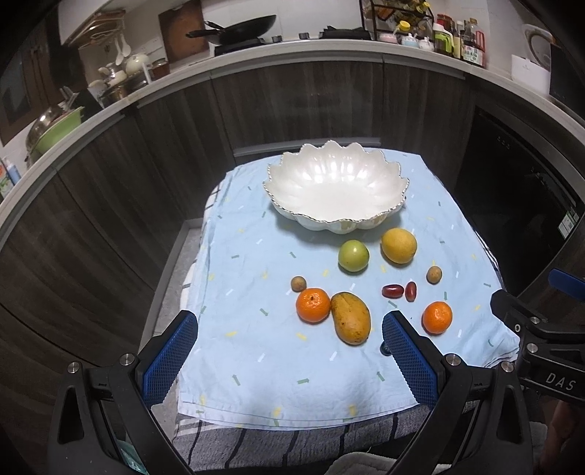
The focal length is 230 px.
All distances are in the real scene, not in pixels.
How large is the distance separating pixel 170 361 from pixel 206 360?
0.243 m

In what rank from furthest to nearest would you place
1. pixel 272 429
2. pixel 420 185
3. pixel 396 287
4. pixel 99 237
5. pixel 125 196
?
pixel 125 196, pixel 99 237, pixel 420 185, pixel 396 287, pixel 272 429

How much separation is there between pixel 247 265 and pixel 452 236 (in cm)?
39.4

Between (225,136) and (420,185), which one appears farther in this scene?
(225,136)

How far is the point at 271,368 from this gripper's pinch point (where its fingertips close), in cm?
18.5

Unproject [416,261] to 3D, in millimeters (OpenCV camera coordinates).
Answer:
(214, 22, 341)

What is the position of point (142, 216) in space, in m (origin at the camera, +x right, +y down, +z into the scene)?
(-0.608, -0.133, 0.776)

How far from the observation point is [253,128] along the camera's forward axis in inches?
29.29

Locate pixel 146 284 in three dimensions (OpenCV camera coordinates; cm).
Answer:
(-59.3, 14.8, 78.2)

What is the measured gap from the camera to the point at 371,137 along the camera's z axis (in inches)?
29.45

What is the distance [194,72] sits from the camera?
53.5 cm

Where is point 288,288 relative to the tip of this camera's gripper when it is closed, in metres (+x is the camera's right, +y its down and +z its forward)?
(-0.002, 0.027, 0.213)

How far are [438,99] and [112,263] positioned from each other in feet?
4.353

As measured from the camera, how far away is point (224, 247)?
1.351 ft

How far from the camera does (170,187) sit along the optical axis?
37.31 inches

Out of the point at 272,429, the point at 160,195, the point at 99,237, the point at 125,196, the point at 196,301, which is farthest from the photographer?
the point at 160,195

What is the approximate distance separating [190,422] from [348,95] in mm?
927

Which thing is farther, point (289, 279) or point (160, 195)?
point (160, 195)

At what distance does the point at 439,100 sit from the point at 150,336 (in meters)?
1.486

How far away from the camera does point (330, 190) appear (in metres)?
0.483

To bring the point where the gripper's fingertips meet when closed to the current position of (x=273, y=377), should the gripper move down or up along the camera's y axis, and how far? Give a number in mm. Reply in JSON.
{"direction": "down", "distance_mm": 132}

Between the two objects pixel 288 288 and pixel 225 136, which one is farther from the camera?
pixel 225 136

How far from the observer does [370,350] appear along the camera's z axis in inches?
10.40

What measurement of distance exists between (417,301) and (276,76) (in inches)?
29.60

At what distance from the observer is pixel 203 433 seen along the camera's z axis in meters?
0.197

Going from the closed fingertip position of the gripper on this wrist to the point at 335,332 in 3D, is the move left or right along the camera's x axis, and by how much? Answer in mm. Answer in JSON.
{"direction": "right", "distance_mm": 61}

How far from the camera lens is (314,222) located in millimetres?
349
